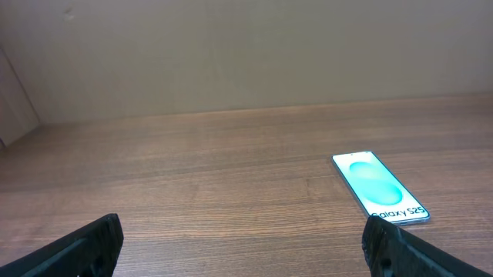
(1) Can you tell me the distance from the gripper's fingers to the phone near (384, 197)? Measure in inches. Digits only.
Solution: 11.6
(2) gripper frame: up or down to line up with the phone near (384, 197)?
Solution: down
